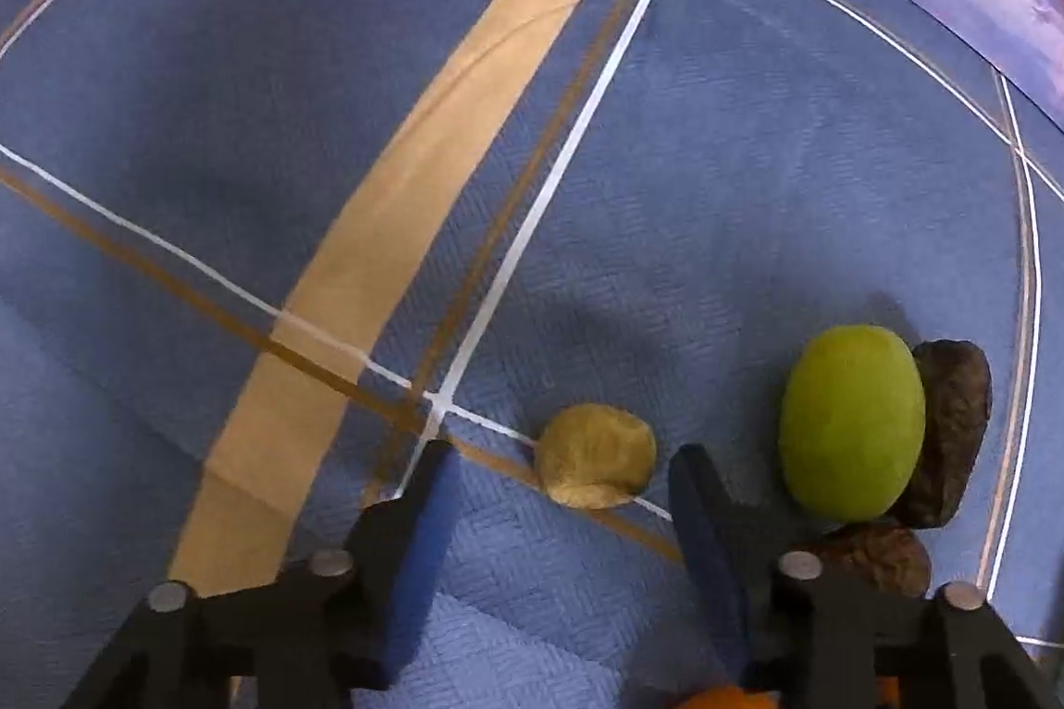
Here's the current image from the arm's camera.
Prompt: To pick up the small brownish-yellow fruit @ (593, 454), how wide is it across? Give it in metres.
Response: 0.026 metres

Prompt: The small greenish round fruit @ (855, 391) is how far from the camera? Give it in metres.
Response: 0.119 metres

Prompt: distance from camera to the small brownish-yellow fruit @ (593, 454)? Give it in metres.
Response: 0.117 metres

